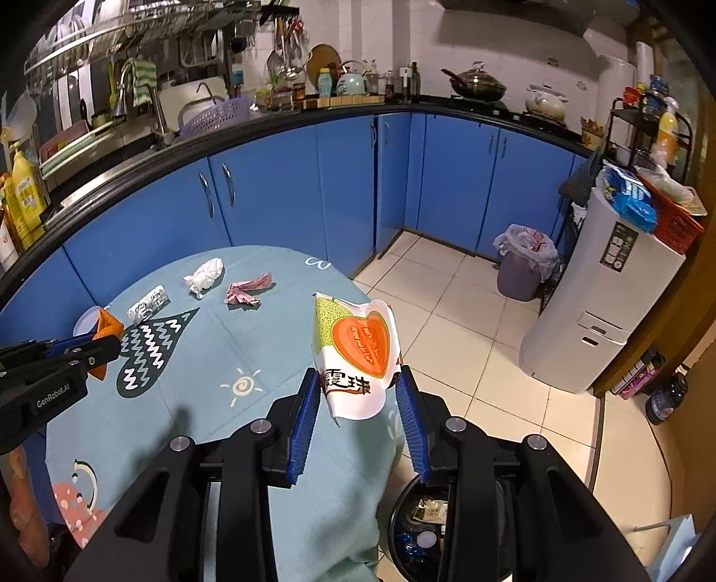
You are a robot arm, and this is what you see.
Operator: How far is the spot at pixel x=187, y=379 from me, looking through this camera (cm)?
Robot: 26.4 cm
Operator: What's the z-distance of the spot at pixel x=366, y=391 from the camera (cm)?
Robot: 11.0 cm
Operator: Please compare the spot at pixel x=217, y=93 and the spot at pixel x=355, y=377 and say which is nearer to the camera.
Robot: The spot at pixel x=355, y=377
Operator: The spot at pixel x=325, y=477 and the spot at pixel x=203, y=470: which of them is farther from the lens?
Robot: The spot at pixel x=325, y=477
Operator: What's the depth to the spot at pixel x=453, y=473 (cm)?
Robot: 6.2 cm
